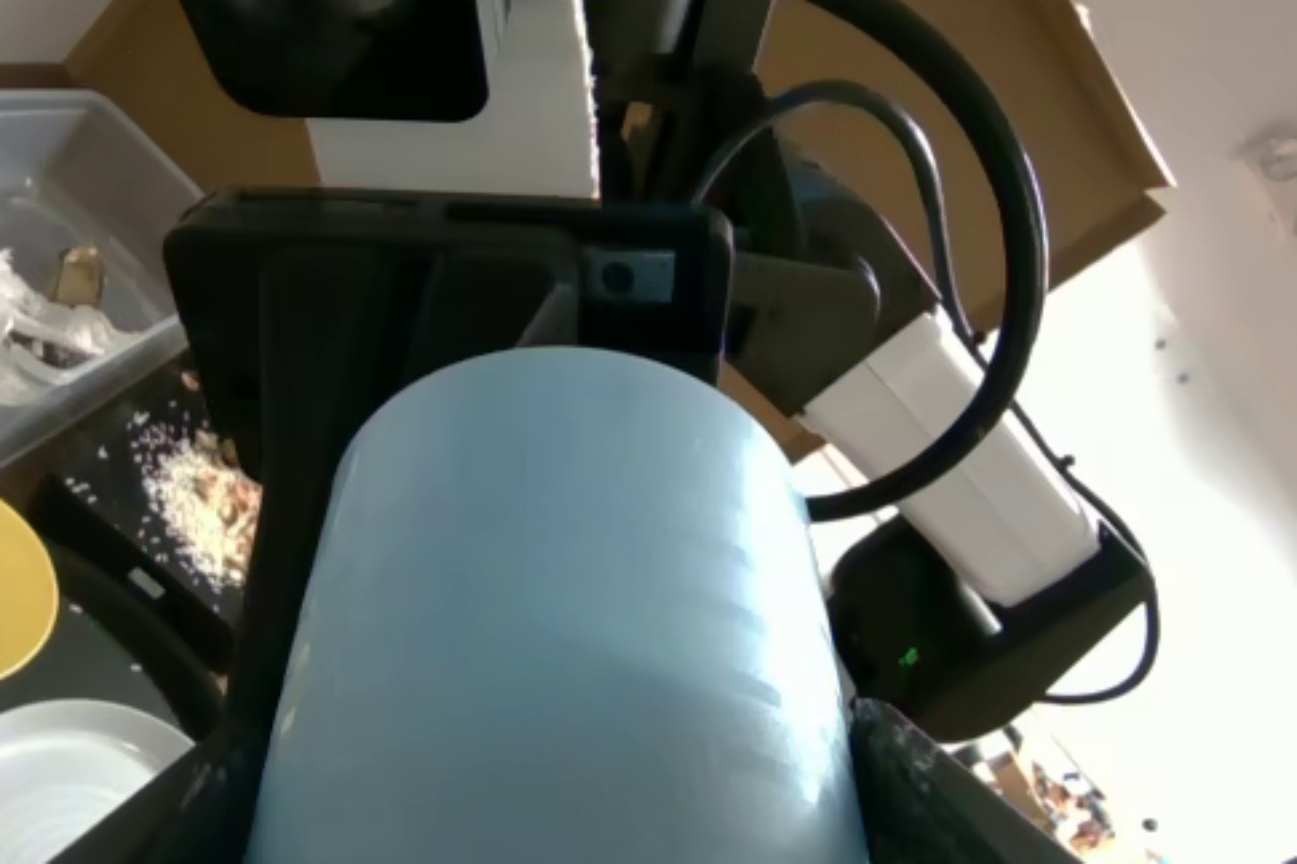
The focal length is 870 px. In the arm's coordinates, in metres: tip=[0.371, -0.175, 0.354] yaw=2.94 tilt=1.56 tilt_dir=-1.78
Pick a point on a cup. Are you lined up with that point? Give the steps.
Cup: pixel (560, 667)
Spot straight below the gripper: (552, 756)
Offset right in the picture ≈ -0.015 m
Offset up in the picture ≈ -0.009 m (as if seen from straight overhead; perspective puts the point's pixel above the landing spot)
Picture right, in the arm's axes = (cos(yaw), sin(yaw)) = (cos(2.94), sin(2.94)) = (-0.980, 0.200)
Picture up, in the arm's axes = (-sin(yaw), cos(yaw)) = (-0.200, -0.980)
Move = offset right × picture right + offset up × picture up = -0.015 × (-0.980, 0.200) + (-0.009) × (-0.200, -0.980) = (0.017, 0.006) m
New position = tip + move = (0.371, -0.175) + (0.017, 0.006) = (0.388, -0.169) m
Length of the move = √(0.017² + 0.006²) = 0.018 m
Lined up (within 0.02 m)? 0.018 < 0.02, so yes
